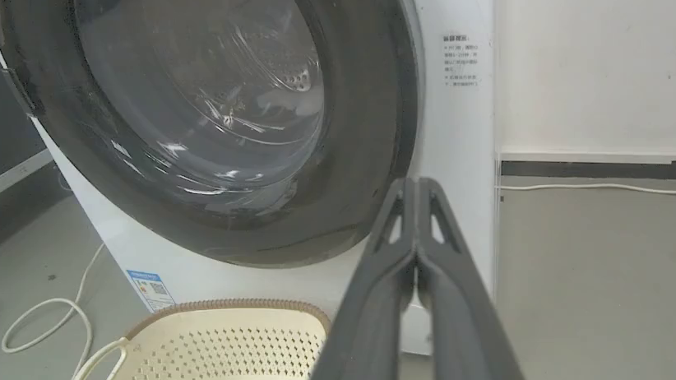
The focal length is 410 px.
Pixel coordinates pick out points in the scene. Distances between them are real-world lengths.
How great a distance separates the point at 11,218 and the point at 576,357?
1.561m

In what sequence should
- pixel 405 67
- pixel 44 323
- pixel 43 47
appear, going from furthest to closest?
pixel 44 323
pixel 43 47
pixel 405 67

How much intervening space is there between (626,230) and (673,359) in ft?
1.018

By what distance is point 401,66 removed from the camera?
338 mm

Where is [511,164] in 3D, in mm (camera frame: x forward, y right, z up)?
(973, 439, 66)

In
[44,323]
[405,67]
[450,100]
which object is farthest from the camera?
[44,323]

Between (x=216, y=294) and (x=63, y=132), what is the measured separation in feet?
1.047

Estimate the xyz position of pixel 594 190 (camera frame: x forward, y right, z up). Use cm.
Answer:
(88.9, 62.1, 0.1)

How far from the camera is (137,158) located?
0.576 meters

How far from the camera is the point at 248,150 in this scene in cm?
55.8

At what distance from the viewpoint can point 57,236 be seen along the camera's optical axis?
122.0cm

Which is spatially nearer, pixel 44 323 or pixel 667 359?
pixel 667 359

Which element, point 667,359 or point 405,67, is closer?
point 405,67

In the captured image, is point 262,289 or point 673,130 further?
point 673,130

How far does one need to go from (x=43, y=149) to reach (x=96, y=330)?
2.240 feet

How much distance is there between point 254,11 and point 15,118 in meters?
1.082

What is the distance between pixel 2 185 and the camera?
3.901 ft

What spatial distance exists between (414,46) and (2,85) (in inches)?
49.61

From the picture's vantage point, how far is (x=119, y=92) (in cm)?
56.4

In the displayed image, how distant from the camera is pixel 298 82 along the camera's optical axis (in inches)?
18.86

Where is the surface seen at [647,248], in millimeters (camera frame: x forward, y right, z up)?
(711, 619, -117)

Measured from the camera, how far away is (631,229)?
76.1 centimetres

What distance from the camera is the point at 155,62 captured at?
54.7 centimetres
